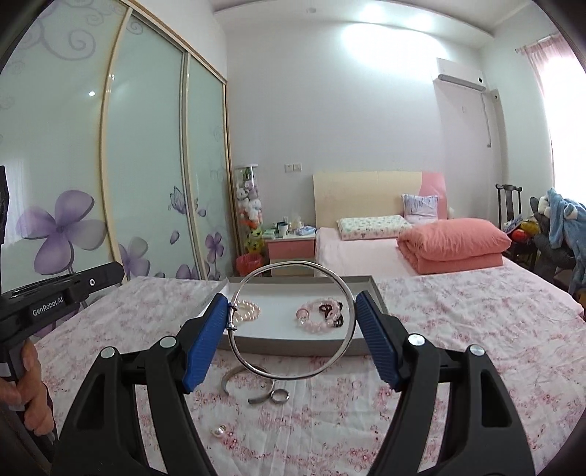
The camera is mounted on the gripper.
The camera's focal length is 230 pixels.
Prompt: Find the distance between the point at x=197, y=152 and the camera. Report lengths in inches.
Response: 65.0 in

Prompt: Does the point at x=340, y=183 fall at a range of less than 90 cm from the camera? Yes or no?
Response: No

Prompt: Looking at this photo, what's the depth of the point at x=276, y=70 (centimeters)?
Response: 201.8 cm

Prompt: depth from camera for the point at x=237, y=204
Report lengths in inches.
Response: 90.2 in

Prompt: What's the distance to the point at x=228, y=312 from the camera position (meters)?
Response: 0.106 m

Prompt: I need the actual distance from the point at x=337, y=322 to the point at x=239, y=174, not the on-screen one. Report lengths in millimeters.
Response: 2101 mm

